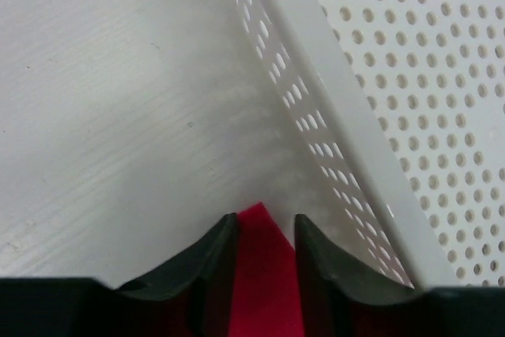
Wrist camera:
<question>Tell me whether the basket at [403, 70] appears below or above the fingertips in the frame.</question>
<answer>Above</answer>
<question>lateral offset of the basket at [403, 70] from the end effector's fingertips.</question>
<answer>Right 7.0 centimeters</answer>
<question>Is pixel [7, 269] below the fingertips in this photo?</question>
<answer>Yes</answer>
